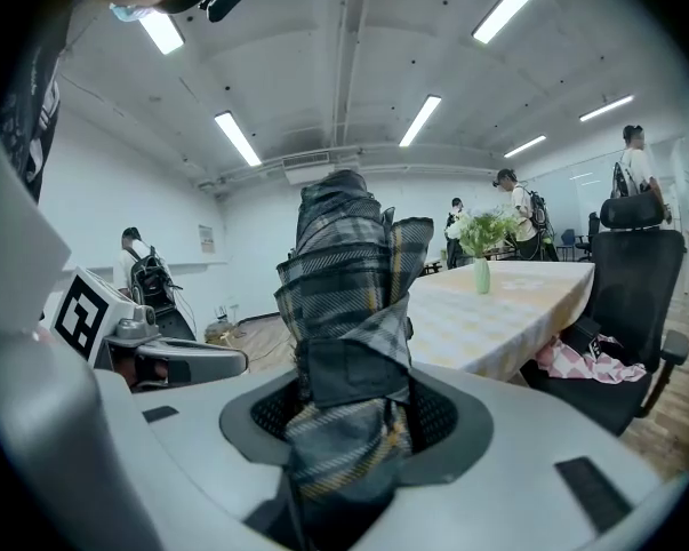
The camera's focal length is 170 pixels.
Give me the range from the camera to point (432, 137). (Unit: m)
3.64 metres.
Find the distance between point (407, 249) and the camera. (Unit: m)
The depth is 0.08 metres.
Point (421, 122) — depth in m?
About 2.09 metres from the camera.
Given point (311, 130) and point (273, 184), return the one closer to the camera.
It's point (311, 130).
